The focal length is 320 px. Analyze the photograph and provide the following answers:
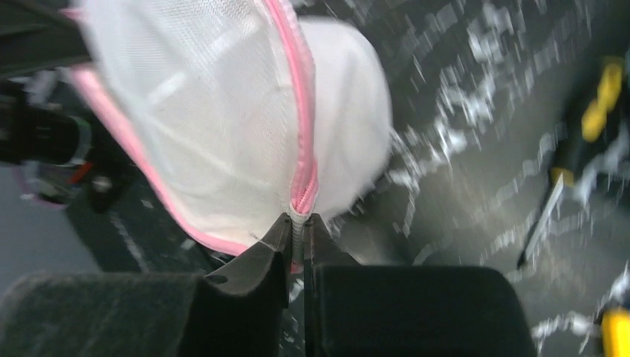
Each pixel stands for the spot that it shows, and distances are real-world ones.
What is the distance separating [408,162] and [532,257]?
4.72 inches

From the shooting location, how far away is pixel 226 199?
0.172 meters

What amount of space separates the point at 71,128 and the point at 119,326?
452 mm

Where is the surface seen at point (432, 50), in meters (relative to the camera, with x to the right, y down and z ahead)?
(0.105, -0.117, 0.288)

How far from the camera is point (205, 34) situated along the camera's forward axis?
0.142 meters

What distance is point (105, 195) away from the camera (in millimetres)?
392

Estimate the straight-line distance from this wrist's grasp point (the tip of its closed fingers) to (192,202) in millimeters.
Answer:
68

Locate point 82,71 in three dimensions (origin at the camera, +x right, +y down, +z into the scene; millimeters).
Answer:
(-154, -73, 210)

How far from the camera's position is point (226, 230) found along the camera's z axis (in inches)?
6.98

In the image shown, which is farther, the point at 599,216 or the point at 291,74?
the point at 599,216

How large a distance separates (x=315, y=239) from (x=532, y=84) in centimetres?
25.3

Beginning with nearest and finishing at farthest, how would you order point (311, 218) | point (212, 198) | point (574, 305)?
point (311, 218)
point (212, 198)
point (574, 305)

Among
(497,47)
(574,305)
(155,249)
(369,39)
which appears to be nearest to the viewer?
(574,305)

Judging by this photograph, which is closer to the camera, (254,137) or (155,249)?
(254,137)

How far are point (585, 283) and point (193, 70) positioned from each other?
0.970ft

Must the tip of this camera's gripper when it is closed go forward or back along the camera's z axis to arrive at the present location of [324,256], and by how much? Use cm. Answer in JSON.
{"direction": "back", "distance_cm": 5.9}

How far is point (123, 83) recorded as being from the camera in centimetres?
16.4

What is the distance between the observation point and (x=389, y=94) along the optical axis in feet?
0.970

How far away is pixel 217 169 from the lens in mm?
167

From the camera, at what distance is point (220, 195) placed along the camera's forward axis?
0.172 metres

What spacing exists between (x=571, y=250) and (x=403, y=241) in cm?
12.2

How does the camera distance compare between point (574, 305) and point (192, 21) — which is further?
point (574, 305)

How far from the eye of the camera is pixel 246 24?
13.6cm

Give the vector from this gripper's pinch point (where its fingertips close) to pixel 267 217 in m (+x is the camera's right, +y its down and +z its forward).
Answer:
(-0.017, 0.001, 0.016)

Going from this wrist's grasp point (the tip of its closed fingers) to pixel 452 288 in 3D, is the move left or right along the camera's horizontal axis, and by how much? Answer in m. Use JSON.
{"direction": "right", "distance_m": 0.022}

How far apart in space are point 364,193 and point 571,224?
0.522 ft

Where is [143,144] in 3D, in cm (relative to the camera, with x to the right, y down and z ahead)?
(-9.6, -2.1, 18.0)
